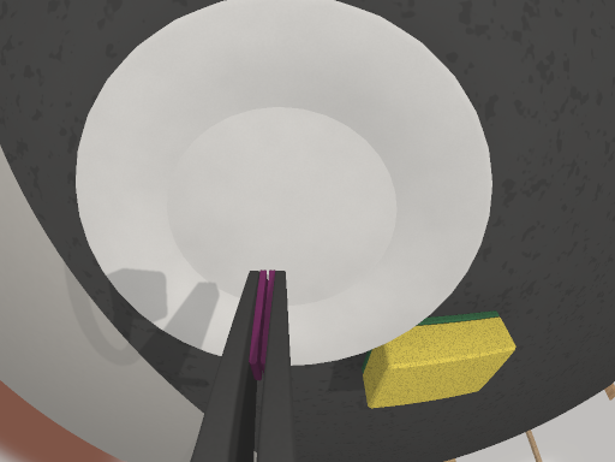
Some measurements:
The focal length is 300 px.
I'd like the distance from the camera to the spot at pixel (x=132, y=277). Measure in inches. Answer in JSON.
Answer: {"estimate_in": 5.8}
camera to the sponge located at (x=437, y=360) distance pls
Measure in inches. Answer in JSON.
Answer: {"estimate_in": 6.6}
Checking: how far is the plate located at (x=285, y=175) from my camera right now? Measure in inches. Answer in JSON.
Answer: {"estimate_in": 5.2}
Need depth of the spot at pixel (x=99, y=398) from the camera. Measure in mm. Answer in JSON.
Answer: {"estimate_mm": 1859}
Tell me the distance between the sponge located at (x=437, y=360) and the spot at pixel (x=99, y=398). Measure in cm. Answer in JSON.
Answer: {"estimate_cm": 282.4}
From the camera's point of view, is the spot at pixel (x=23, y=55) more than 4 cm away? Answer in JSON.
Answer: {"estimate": true}
